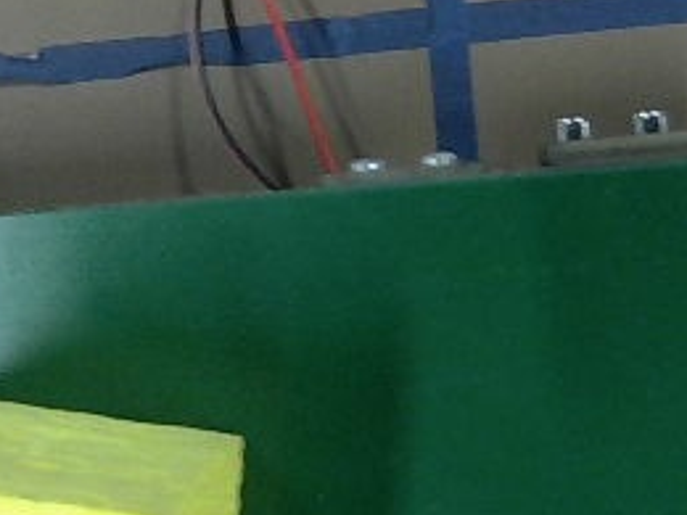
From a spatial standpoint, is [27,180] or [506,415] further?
[27,180]

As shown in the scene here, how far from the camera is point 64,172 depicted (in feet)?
1.040

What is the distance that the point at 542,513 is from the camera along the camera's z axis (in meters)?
0.237

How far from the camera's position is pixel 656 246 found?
0.231 meters

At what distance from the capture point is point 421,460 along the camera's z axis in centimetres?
23.9

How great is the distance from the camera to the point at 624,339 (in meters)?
0.233

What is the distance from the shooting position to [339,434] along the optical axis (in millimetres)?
240

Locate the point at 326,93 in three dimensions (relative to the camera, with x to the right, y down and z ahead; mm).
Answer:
(-4, -42, 308)

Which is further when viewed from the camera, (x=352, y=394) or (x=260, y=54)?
(x=260, y=54)

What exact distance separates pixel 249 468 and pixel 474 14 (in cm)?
12.9

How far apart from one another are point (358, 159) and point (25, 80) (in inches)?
3.55

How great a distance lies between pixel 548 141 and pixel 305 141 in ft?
0.199

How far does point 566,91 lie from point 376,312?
0.095m

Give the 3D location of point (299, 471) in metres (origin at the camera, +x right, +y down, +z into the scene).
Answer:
(-0.009, 0.042, 0.241)

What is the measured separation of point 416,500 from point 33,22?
16.4cm

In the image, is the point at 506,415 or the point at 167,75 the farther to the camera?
the point at 167,75

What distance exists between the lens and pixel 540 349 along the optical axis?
23.5 cm

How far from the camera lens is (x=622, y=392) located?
0.767 ft

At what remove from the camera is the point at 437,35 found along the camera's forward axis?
0.304 metres

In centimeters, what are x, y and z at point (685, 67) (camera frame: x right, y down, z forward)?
(8.3, -4.6, 29.8)

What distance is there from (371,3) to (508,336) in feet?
0.357
